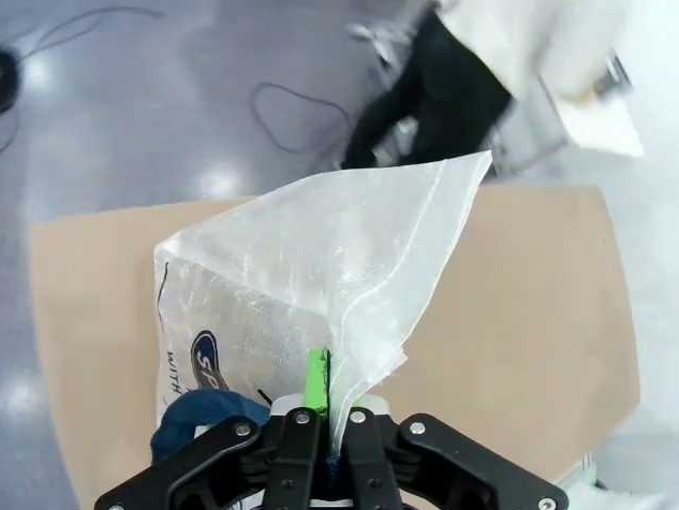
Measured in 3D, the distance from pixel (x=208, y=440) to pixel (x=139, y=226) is 425 millimeters.
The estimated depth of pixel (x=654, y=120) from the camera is 1092 millimeters.
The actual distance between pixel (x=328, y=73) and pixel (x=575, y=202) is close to 1299 millimeters.
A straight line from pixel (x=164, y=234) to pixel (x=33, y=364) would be 1067 millimeters long.
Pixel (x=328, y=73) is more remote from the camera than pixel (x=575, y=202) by 898 millimeters.
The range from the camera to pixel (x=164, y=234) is 454 millimeters.
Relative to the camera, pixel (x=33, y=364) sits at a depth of 999 millimeters.
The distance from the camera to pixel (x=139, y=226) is 446 millimeters.
